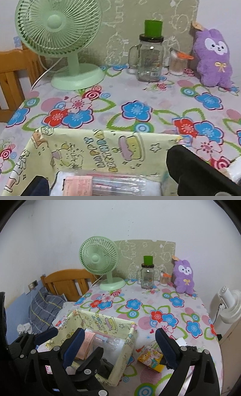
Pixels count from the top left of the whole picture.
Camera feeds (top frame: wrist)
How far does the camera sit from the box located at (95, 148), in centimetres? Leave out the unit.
23.1
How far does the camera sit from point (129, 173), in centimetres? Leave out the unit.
25.0
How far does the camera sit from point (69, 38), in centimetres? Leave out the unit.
41.3
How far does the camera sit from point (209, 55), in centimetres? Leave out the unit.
54.4
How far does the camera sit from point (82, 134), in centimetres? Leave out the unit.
22.4
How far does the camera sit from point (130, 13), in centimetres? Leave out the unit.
59.0
